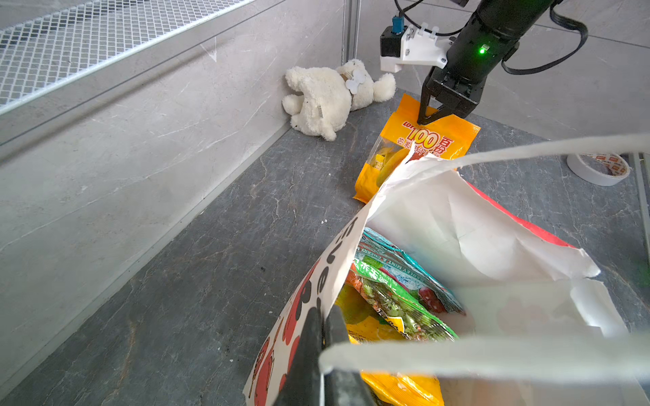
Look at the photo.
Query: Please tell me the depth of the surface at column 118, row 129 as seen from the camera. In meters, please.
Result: 0.309 m
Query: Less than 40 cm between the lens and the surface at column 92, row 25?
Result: Yes
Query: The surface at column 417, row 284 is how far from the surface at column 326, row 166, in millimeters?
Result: 310 mm
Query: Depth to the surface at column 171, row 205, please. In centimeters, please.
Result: 42.2 cm
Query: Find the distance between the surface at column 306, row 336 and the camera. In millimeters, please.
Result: 77 mm
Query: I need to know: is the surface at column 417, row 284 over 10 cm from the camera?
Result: Yes
